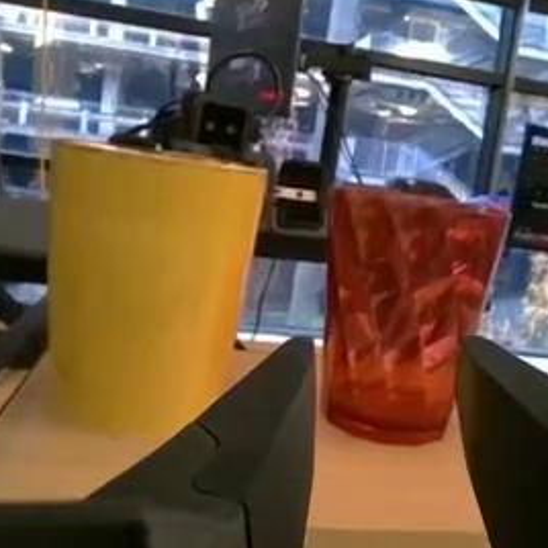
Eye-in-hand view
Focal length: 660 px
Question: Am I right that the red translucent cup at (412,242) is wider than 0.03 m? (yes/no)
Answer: Yes

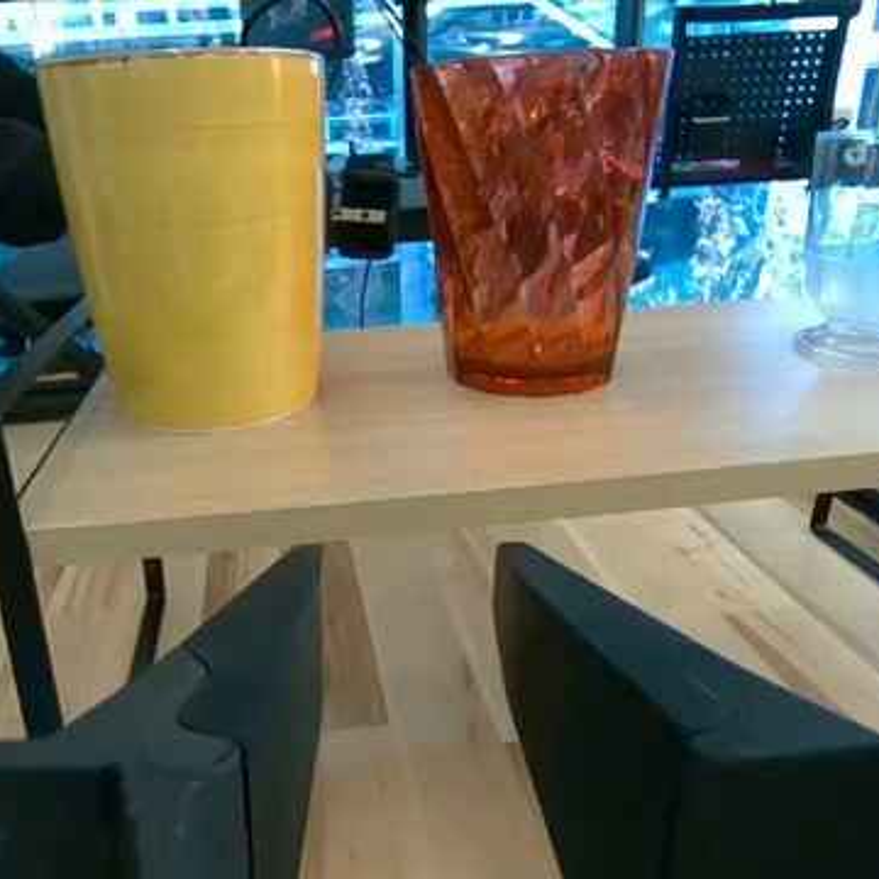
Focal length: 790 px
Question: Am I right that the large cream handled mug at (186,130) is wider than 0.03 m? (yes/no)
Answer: Yes

